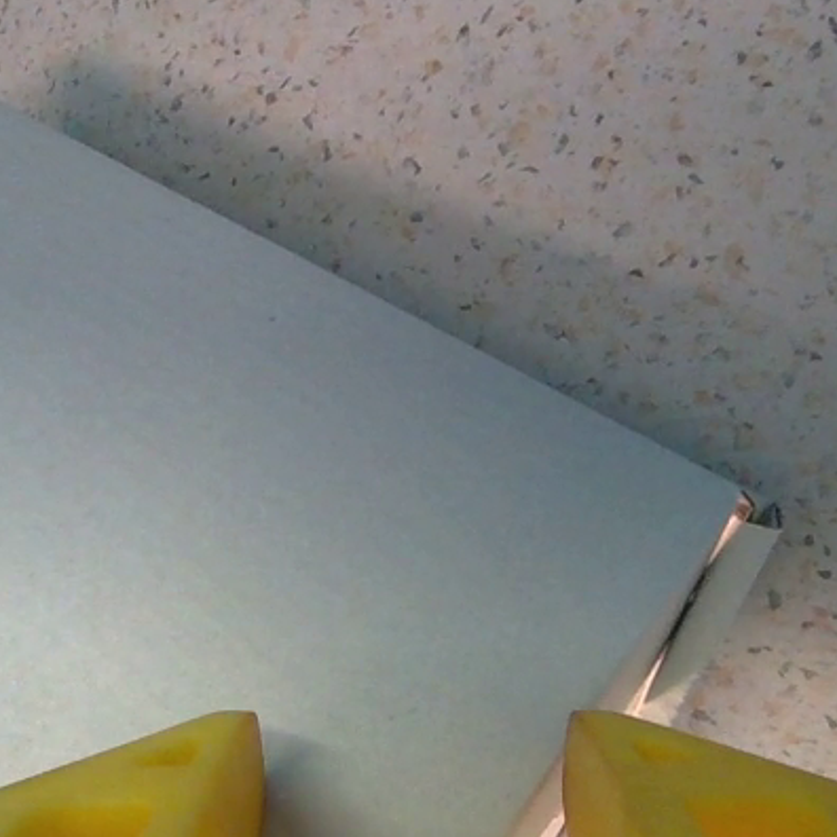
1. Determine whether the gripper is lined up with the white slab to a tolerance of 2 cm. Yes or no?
no
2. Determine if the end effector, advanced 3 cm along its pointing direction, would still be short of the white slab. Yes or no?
yes
